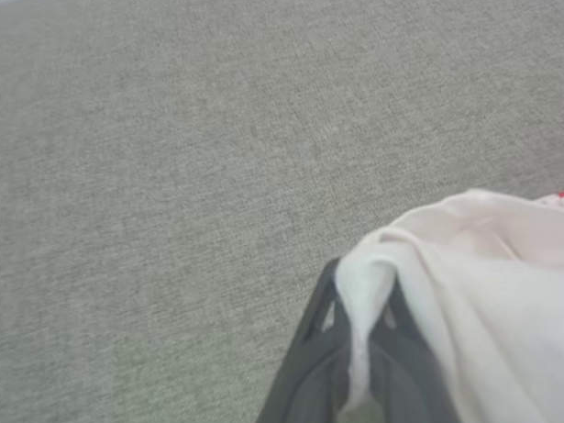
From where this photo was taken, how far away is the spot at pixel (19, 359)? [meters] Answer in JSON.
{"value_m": 0.150}
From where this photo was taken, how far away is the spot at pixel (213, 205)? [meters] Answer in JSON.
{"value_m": 0.171}
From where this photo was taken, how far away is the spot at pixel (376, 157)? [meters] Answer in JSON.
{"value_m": 0.169}
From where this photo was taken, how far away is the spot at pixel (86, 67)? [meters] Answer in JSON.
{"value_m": 0.251}
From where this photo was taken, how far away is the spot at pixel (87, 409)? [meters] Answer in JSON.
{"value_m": 0.136}
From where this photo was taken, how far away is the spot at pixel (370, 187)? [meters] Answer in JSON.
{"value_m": 0.161}
